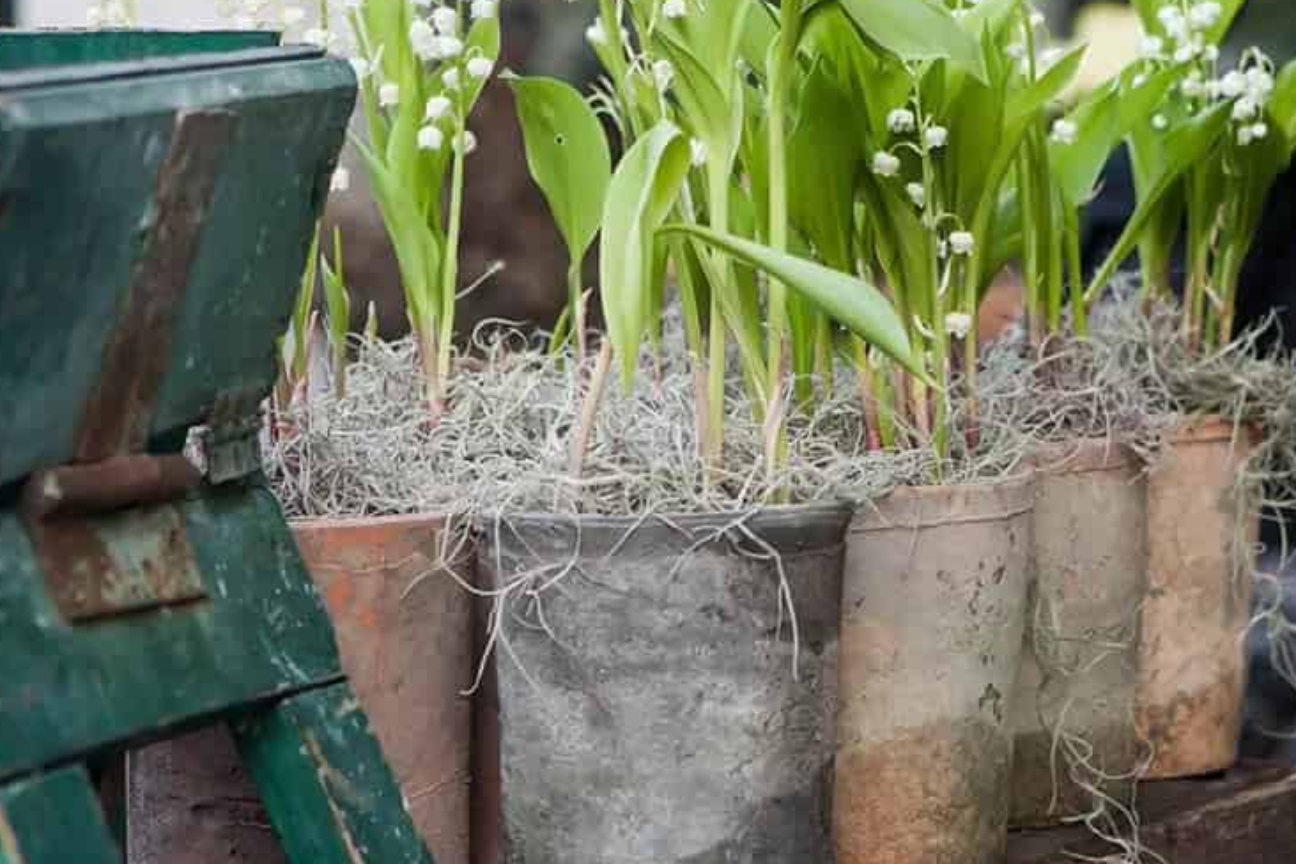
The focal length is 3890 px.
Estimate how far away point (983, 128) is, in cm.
126.3
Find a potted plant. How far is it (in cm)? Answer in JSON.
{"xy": [939, 243], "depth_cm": 129.0}
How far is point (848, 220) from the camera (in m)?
1.276
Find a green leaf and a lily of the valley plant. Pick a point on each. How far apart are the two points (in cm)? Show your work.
Green leaf: at (824, 293), depth: about 114.6 cm
Lily of the valley plant: at (392, 62), depth: about 125.7 cm
Difference in the image plane: about 15.3 cm
Depth difference = 125.7 - 114.6 = 11.1 cm
Total distance = sqrt(difference in the image plane^2 + depth difference^2) = sqrt(15.3^2 + 11.1^2) = 18.9 cm
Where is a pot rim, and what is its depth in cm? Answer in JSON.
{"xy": [673, 516], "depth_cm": 115.3}
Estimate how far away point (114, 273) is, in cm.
99.6
